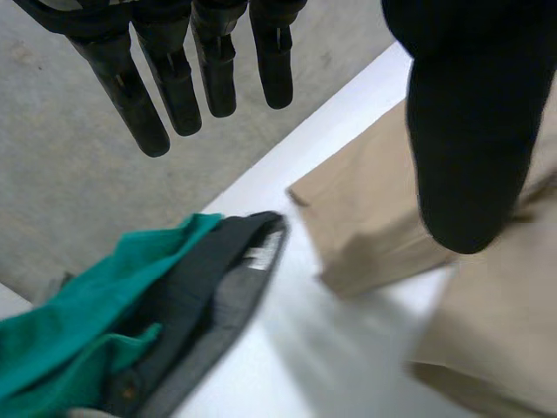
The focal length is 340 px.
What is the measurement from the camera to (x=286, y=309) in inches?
12.11

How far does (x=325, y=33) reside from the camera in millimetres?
734

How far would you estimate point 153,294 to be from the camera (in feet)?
1.177

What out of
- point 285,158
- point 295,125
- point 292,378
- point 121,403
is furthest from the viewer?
point 295,125

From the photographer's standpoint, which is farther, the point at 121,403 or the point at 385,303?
the point at 121,403

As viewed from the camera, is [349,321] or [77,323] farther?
[77,323]

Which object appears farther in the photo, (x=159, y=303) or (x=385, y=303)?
(x=159, y=303)

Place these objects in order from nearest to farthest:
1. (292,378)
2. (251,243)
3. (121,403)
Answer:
(292,378), (121,403), (251,243)

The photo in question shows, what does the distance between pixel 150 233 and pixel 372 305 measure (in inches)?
10.16

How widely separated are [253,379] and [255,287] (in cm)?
9.2

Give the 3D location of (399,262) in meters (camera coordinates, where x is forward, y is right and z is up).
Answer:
(0.255, 0.090, -0.038)

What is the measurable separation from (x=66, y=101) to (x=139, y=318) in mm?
454

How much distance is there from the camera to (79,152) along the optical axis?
24.60 inches

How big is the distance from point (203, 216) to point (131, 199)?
27.5 cm

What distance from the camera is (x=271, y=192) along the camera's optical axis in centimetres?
54.4

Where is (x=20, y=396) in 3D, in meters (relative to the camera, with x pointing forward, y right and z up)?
(0.294, -0.224, -0.160)

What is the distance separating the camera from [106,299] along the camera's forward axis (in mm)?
339

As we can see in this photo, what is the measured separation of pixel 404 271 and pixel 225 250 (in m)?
0.193

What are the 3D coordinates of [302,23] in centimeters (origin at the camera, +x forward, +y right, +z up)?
(71.2, 4.8, 39.6)

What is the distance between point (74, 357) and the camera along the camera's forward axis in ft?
1.041

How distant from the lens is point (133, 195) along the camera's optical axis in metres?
0.676

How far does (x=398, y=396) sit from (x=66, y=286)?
43.1cm

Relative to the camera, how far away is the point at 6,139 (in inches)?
22.92
